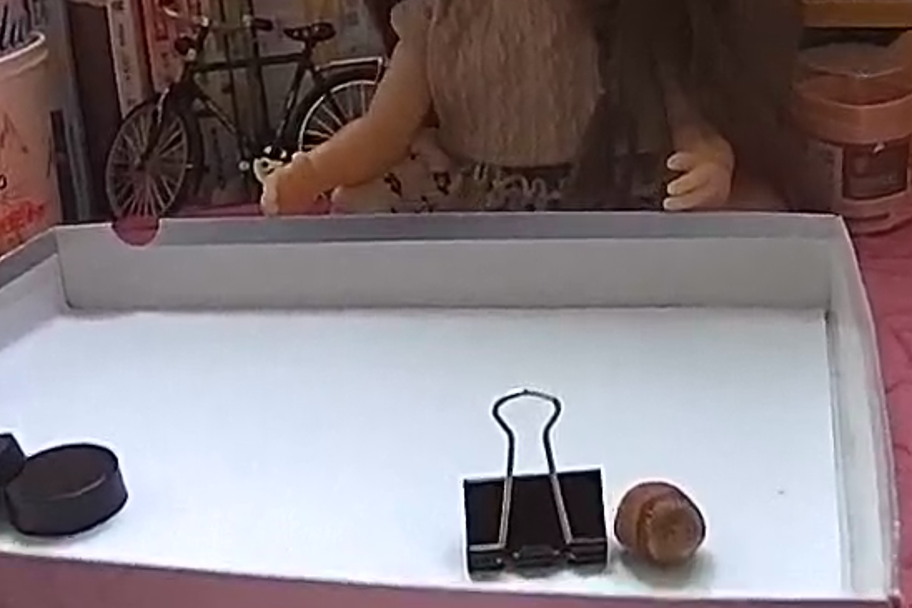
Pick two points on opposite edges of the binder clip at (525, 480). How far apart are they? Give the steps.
True size: about 3.3 cm
Edge pixels: (465, 484), (601, 476)
Apparent size = sqrt((601 - 465)^2 + (484 - 476)^2) = 136 px
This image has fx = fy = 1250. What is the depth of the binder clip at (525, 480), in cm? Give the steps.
Distance from the camera = focal length * true size / apparent size = 1250 * 3.3 / 136 = 30.3 cm
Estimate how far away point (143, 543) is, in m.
0.310
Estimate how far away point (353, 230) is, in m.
0.447
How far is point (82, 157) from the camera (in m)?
0.614
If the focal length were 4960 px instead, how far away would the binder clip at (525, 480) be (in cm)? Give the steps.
Distance from the camera = focal length * true size / apparent size = 4960 * 3.3 / 136 = 120.4 cm
